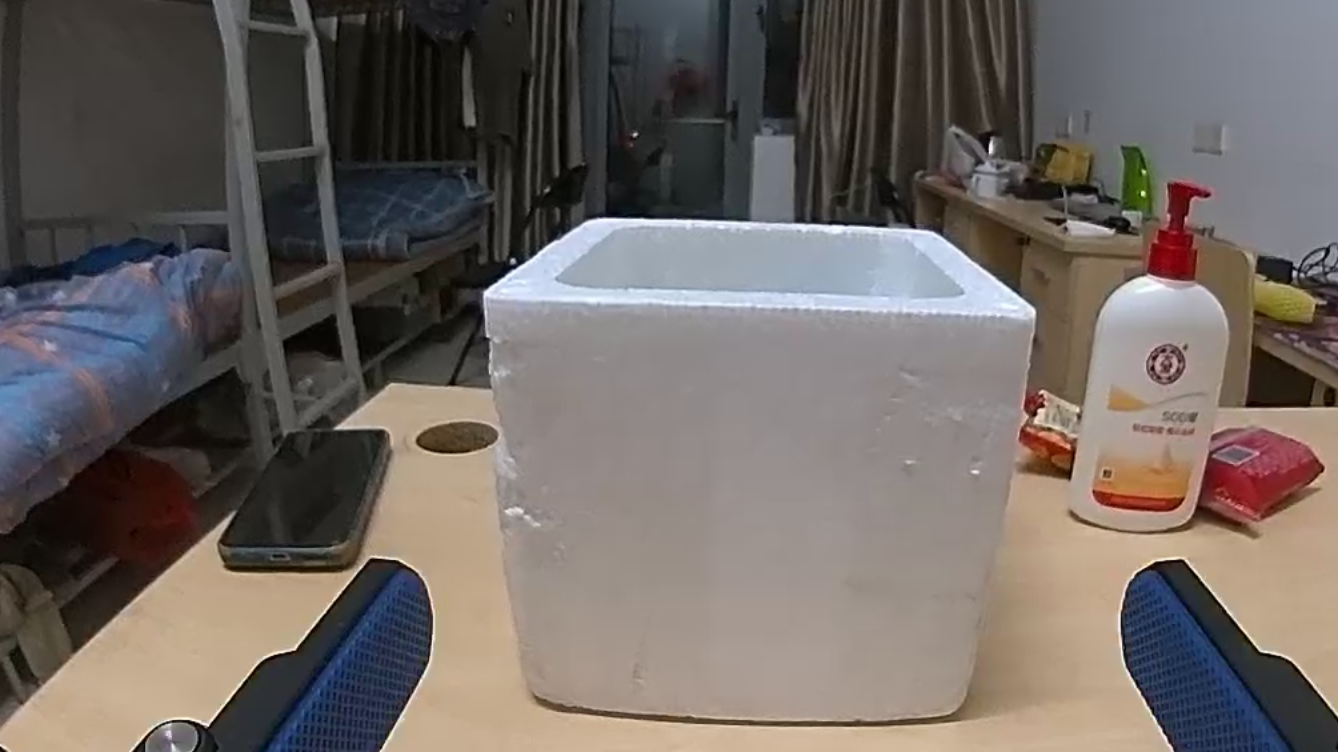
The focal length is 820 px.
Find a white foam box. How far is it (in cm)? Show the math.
Location: (757, 447)
Opposite edges: (496, 463), (1009, 480)
Size in pixels = √((1009 − 496)² + (480 − 463)²) = 513 px
True size ≈ 16.6 cm
Depth = focal length × true size / size in pixels = 820 × 16.6 / 513 = 26.5 cm
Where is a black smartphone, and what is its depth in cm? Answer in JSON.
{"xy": [305, 507], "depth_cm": 38.6}
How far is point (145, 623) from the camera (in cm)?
27.8
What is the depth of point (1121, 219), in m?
2.05
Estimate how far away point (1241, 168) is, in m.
1.88
